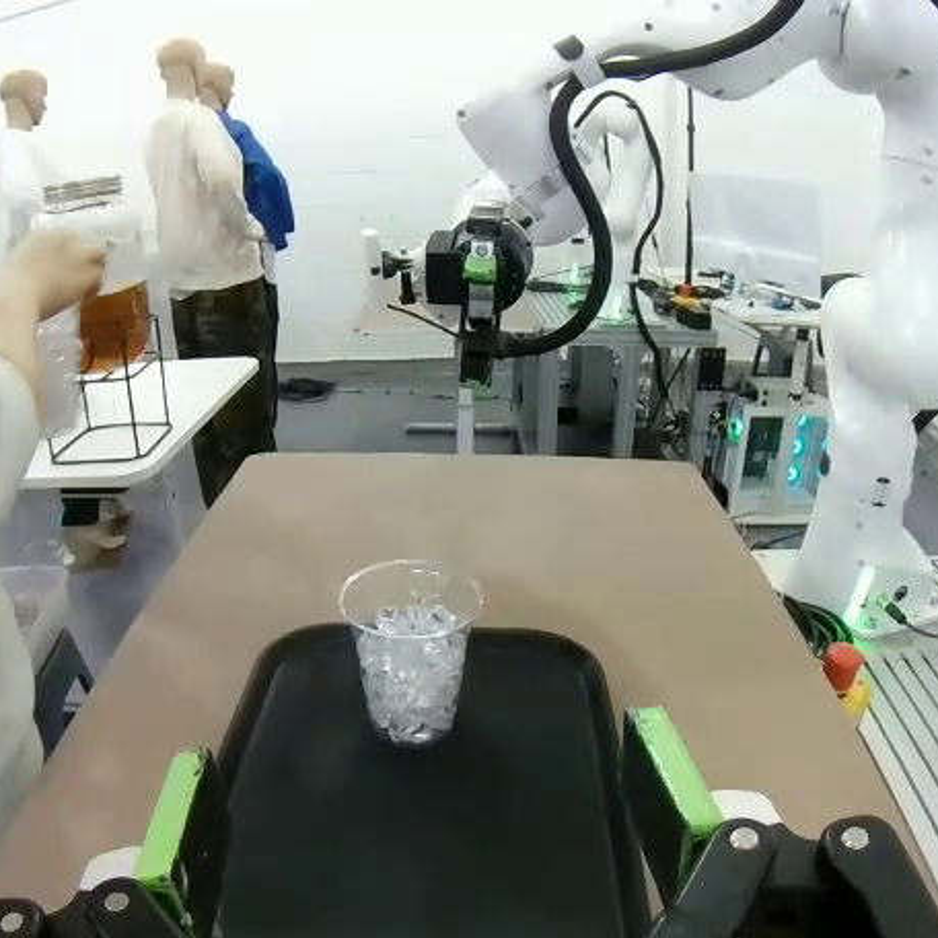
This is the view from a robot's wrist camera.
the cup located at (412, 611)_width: 7.2 centimeters
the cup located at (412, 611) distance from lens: 50.1 centimeters
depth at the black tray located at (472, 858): 41.3 centimeters
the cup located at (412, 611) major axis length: 12.2 centimeters
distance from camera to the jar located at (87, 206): 82.2 centimeters
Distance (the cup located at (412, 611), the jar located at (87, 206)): 70.9 centimeters
